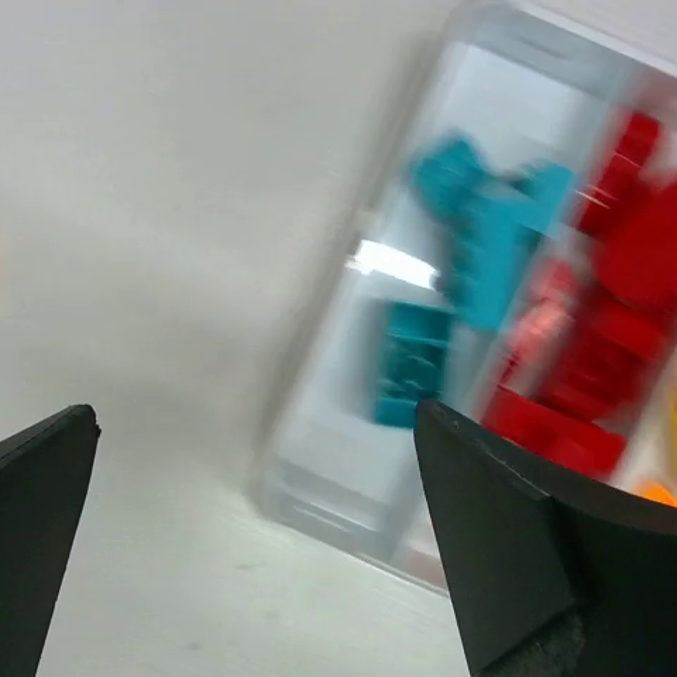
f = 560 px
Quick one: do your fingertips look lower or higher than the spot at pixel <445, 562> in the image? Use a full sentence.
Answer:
In the image, the fingertips appear higher than the spot at pixel <445, 562>.
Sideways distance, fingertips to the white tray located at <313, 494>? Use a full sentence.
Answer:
Measured sideways from the fingers, the position of the white tray located at <313, 494> is 3 cm to the right.
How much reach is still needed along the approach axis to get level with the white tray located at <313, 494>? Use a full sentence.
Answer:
Depth-wise, along the approach, the white tray located at <313, 494> lies in front of the fingers by 5 cm.
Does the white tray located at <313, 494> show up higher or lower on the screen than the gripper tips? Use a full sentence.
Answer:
The white tray located at <313, 494> is lower in the frame.
